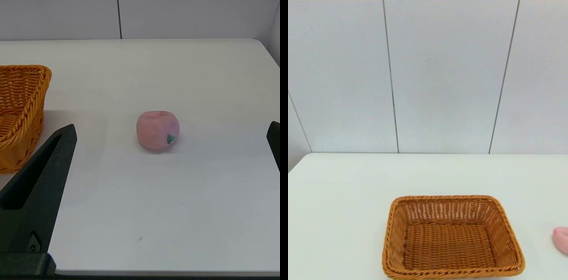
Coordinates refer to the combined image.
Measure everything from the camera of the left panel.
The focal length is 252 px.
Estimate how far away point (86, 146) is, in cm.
40.3
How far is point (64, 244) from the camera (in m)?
0.29
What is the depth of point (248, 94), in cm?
49.0
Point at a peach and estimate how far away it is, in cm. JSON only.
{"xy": [157, 129], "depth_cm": 36.1}
